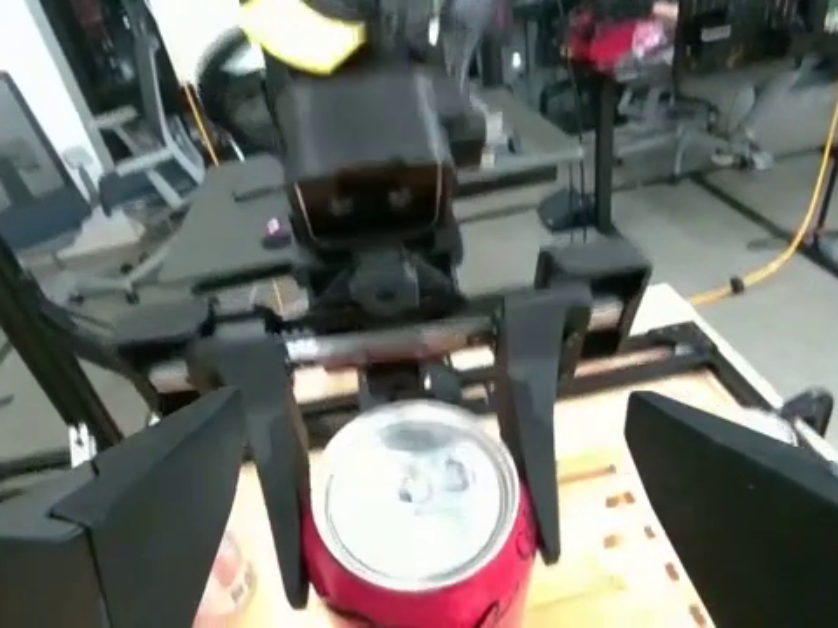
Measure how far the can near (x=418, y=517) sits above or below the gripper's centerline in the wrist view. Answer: 4.3 centimeters down
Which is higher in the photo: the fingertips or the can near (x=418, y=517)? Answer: The fingertips
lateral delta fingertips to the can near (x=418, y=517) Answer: 0.5 centimeters to the left
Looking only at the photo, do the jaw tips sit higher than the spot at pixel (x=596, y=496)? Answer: Yes
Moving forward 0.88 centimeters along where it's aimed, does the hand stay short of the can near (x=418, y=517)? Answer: Yes
